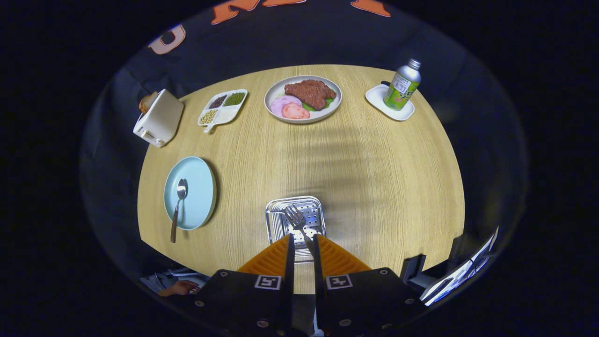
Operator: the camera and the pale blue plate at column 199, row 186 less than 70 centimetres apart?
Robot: yes
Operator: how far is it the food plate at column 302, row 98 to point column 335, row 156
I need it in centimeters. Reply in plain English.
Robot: It's about 19.1 centimetres.
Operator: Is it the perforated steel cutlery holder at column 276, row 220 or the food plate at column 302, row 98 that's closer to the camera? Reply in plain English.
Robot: The closer one is the perforated steel cutlery holder.
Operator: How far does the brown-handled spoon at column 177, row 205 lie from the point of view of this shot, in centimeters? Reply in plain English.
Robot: Roughly 30.6 centimetres from the viewpoint.
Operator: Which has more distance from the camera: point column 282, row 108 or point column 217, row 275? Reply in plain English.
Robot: I think point column 282, row 108.
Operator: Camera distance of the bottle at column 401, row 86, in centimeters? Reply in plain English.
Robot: The depth is 24.1 centimetres.
